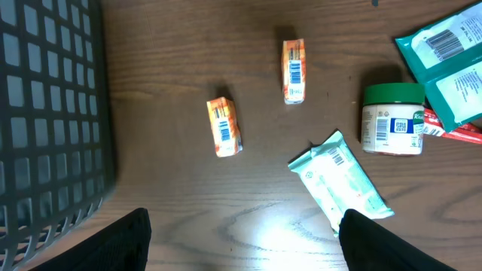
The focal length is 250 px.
How far do the arm's fingertips sit from the packet at column 327, row 168? No need to be exact.
=> About 26 cm
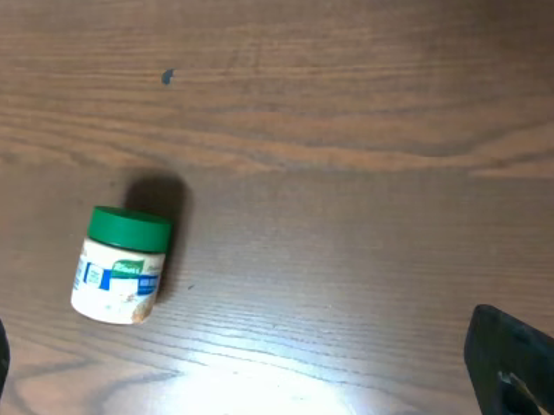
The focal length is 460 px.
How far do the arm's fingertips sit from the green-lidded jar? No need to be exact.
=> About 27 cm
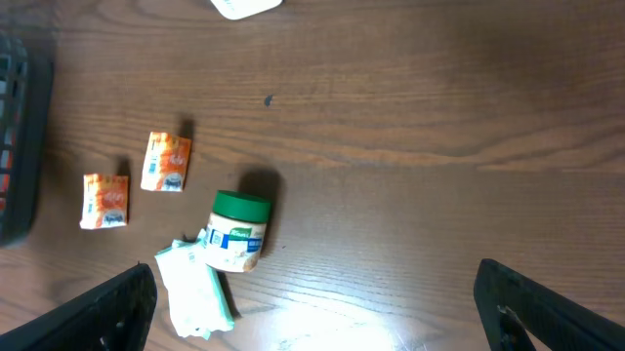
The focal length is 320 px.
How far do the arm's fingertips sit from the packet at column 166, row 162? No need to be exact.
=> About 36 cm
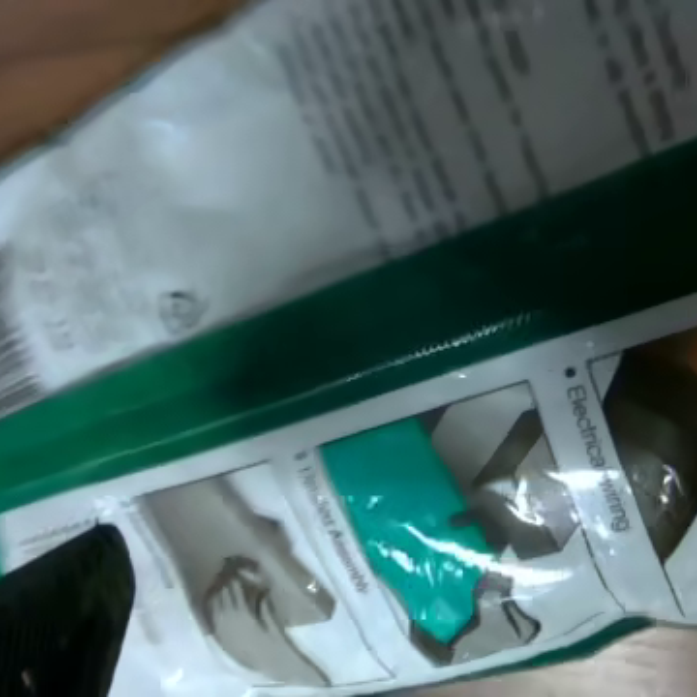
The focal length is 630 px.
How far do the arm's fingertips sit from the packet? No need to be exact.
=> About 2 cm
